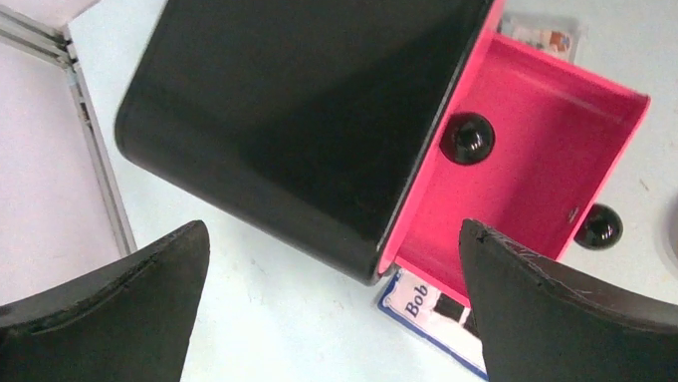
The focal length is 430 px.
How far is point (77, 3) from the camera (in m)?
0.539
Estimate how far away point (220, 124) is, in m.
0.251
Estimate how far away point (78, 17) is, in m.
0.544
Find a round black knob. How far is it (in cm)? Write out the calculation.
Pixel: (597, 235)
Edge pixels: (591, 249), (612, 209)
Size in the image = √((612 − 591)² + (249 − 209)²) = 45 px
Real size ≈ 2.8 cm
Depth = focal length × real size / size in the image = 430 × 2.8 / 45 = 26.8 cm
